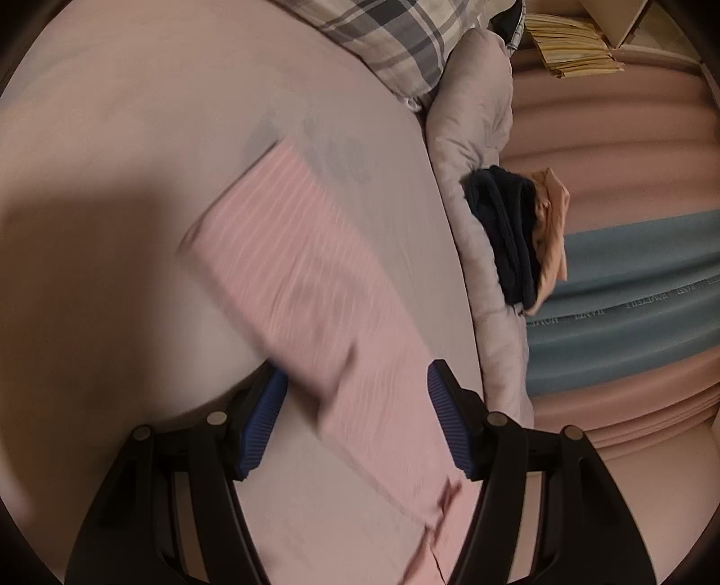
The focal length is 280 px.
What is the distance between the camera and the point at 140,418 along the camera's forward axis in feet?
0.211

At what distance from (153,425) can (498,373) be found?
0.428 metres

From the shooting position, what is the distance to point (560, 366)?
1.025 m

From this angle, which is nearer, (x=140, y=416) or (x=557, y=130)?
(x=140, y=416)

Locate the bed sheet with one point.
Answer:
(135,135)

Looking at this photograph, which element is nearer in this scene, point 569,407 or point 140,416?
point 140,416

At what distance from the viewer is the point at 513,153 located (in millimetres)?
824

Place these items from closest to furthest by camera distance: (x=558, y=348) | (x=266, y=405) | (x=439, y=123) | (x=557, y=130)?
(x=266, y=405) → (x=439, y=123) → (x=557, y=130) → (x=558, y=348)

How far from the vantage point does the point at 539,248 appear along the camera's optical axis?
0.358 m

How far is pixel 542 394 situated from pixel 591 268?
0.672 m

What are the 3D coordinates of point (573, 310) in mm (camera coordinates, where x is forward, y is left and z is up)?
(929, -929, -73)

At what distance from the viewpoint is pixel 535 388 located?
1.118 m

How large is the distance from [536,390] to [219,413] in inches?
58.16

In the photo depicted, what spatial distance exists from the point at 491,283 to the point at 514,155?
30.02 inches

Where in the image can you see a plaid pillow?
[396, 36]

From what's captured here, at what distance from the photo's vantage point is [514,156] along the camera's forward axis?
82.8 cm

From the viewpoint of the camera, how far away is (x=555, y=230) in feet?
1.054

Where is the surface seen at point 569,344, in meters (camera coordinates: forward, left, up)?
(0.974, -0.963, -0.227)

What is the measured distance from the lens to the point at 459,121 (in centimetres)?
35.9
